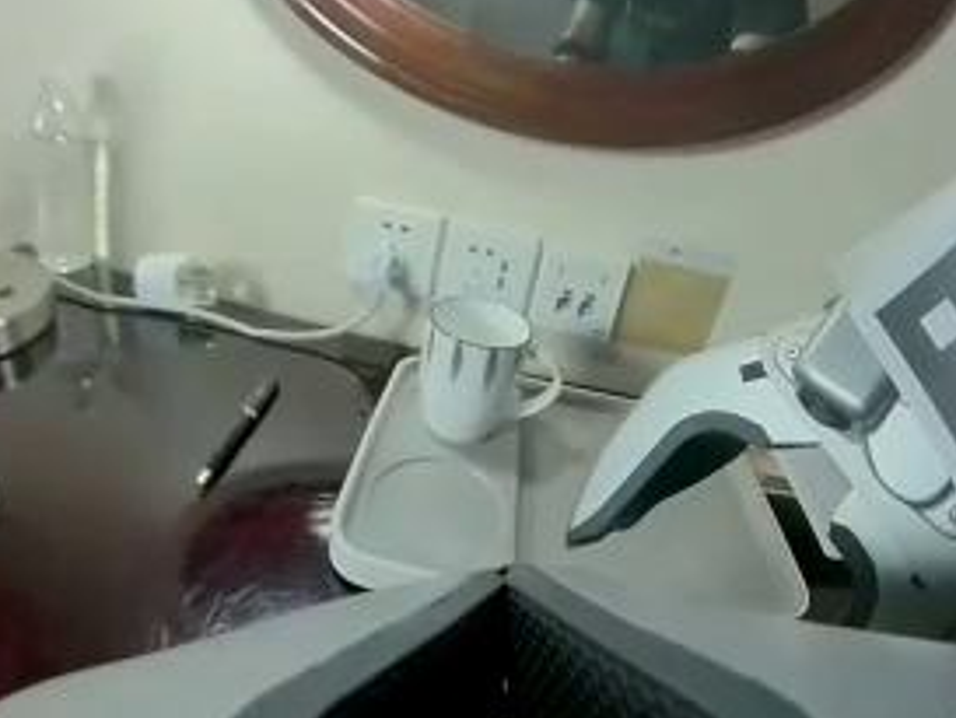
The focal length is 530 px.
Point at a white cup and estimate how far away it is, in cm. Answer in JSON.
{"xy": [470, 355], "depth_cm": 36.3}
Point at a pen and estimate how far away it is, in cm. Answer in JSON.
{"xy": [271, 394], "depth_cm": 42.0}
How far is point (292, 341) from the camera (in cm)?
50.3
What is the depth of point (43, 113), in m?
0.420
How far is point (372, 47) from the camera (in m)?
0.431
